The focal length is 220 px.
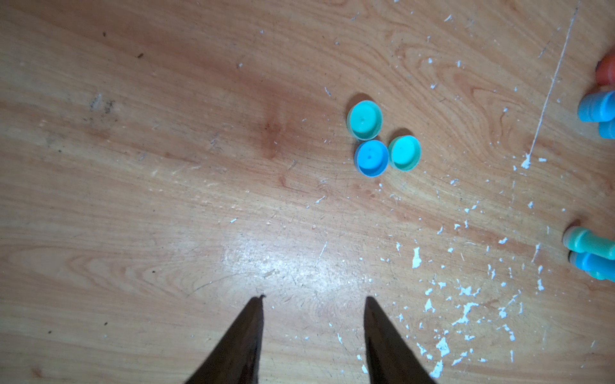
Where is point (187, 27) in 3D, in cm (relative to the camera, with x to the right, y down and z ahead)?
(-7.6, -9.1, 13.1)

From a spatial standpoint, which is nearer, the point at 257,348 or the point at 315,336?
the point at 257,348

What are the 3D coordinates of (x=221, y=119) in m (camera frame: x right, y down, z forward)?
(-0.060, -0.042, 0.145)

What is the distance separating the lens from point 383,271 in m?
0.196

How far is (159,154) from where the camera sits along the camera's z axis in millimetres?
140

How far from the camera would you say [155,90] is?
0.133m

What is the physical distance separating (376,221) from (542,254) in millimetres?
212

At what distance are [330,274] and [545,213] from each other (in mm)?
242

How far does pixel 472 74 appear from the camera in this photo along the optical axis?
17.9 centimetres

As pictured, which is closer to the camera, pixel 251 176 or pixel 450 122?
pixel 251 176

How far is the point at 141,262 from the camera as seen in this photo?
0.492 feet

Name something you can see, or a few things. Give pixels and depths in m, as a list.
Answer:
- round blue plastic cap (372,157): 0.171 m
- wooden table (133,199): 0.142 m

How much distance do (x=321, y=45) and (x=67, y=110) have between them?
0.160 meters

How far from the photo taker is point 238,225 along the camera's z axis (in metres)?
0.160

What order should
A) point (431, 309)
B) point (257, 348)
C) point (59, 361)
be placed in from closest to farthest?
point (257, 348) → point (59, 361) → point (431, 309)

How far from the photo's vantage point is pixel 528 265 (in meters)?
0.237

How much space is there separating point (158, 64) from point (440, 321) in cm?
31.7

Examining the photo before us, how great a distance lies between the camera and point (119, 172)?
13.7 centimetres
